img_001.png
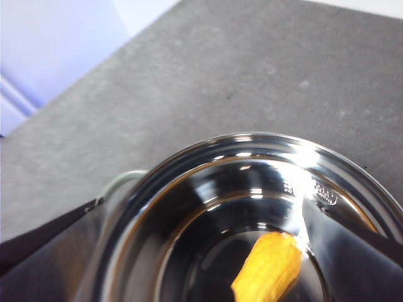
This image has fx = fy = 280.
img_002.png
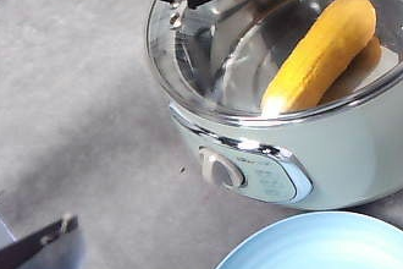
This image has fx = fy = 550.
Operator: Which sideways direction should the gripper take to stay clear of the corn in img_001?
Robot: left
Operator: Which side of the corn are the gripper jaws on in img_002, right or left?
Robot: left
